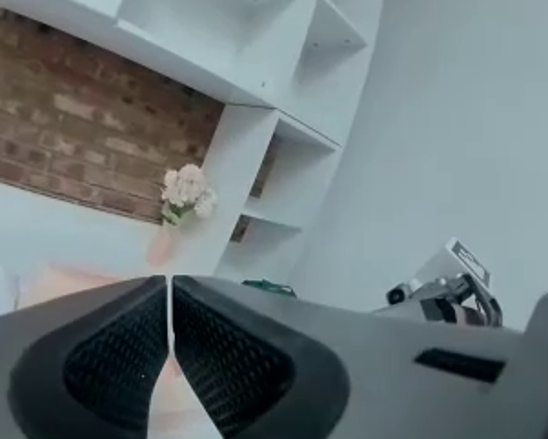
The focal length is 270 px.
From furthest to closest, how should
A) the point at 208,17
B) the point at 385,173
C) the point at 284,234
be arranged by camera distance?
the point at 385,173 → the point at 284,234 → the point at 208,17

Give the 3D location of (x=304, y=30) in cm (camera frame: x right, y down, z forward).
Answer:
(10.5, -44.4, 58.9)

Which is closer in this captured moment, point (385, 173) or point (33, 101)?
point (33, 101)

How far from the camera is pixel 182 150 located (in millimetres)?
824

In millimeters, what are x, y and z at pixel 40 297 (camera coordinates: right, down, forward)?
(-386, 168, 379)

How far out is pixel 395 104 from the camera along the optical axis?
1.03m

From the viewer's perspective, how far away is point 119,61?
0.58 m

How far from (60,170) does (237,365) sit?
0.78m

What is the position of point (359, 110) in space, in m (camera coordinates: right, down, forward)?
(0.375, -0.429, 1.129)

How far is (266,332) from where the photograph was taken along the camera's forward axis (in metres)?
0.08

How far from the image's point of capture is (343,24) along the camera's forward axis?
0.69 meters

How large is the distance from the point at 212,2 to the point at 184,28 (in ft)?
0.41

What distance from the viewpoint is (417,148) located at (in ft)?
3.19

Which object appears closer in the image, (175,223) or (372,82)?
(175,223)

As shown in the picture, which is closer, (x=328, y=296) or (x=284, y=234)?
(x=284, y=234)

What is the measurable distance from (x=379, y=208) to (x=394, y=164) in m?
0.16

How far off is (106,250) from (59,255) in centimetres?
14.8

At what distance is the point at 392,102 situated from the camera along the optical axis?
104.3cm

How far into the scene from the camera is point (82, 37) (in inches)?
16.91

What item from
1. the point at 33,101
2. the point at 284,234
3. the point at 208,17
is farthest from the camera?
the point at 284,234

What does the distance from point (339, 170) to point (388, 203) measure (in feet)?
0.78

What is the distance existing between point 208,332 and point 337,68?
937 mm

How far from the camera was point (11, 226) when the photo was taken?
0.47 meters
